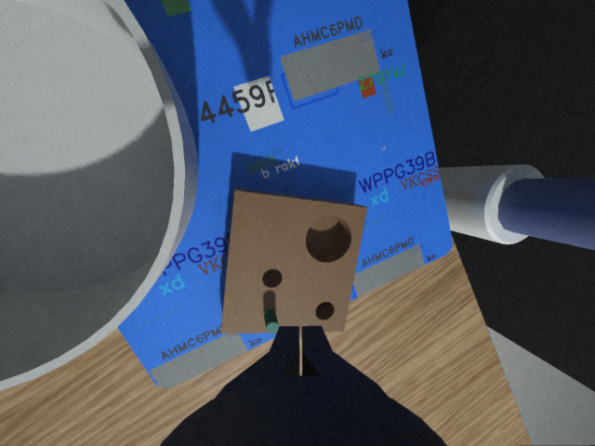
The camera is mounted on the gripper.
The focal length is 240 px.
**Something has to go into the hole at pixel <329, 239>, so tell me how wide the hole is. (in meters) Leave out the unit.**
0.043

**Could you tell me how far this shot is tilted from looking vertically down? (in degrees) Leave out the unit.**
17

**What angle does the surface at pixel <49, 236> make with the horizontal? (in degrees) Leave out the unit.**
0

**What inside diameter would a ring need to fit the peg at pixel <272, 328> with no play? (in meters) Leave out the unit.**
0.011

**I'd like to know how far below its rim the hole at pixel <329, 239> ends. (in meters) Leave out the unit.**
0.023

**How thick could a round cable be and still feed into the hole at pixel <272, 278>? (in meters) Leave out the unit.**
0.017

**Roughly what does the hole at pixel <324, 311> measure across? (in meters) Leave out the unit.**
0.019

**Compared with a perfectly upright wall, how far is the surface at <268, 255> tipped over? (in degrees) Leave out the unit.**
90

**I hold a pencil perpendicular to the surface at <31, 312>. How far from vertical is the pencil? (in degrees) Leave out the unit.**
83

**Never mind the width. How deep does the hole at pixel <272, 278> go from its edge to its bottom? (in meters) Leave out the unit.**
0.013

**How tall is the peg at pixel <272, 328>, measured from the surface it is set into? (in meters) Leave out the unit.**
0.018

